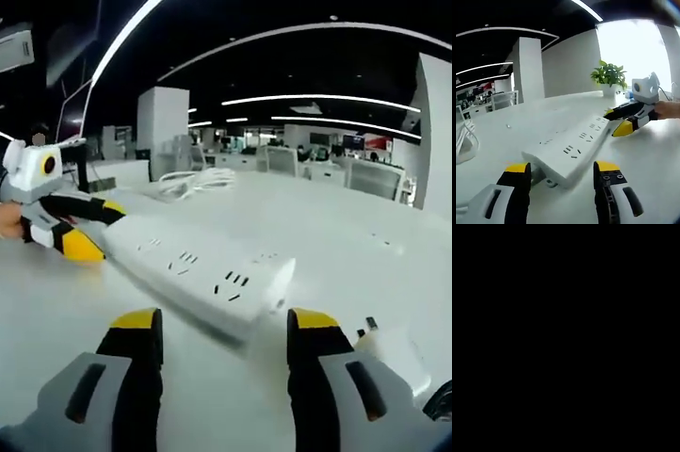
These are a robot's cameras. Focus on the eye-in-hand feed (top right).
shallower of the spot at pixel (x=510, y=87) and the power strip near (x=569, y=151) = power strip near (x=569, y=151)
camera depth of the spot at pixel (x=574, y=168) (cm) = 11.1
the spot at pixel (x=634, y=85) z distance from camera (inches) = 8.6
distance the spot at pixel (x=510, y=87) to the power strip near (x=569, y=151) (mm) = 5171
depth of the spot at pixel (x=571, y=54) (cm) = 253.0
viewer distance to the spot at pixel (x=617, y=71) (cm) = 78.8
